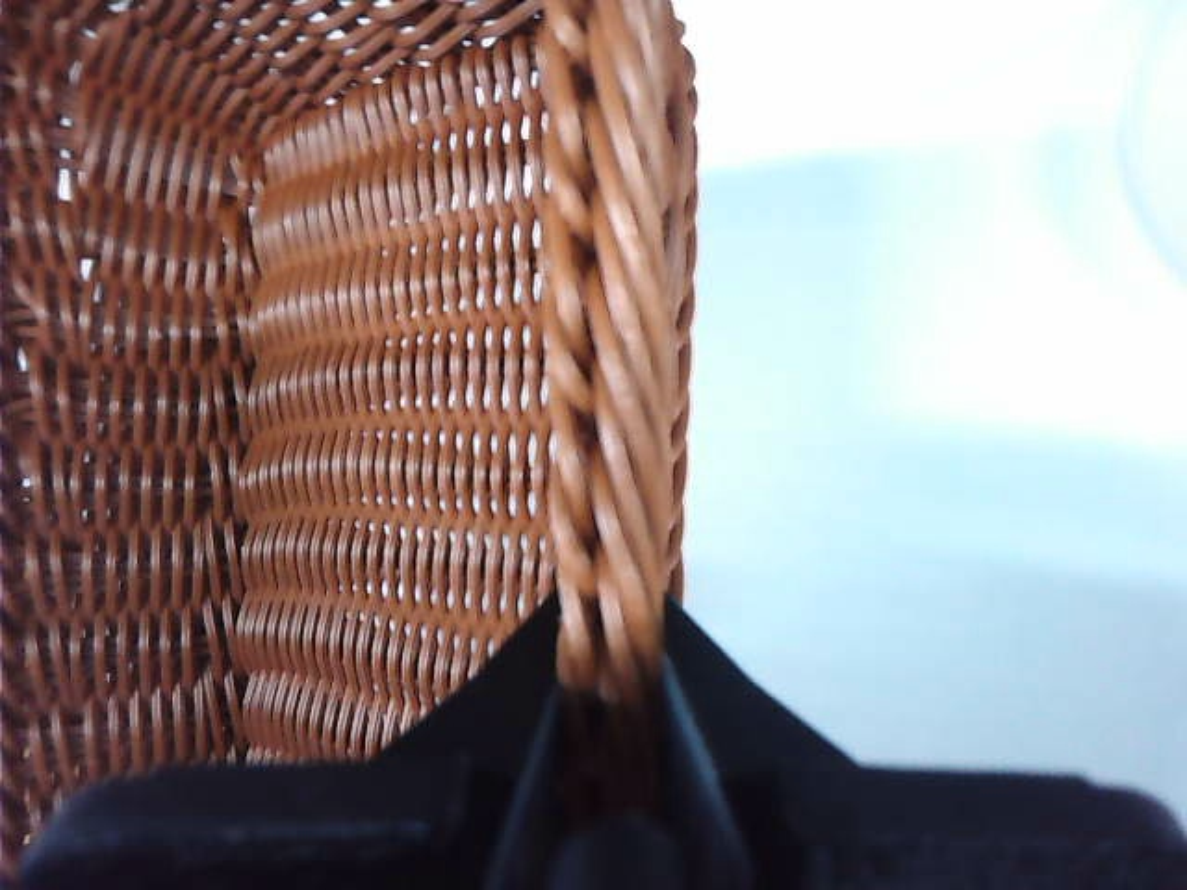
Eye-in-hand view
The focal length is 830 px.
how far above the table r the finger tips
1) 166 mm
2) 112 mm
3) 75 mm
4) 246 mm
1

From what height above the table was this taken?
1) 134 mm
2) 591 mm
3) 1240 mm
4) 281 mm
4

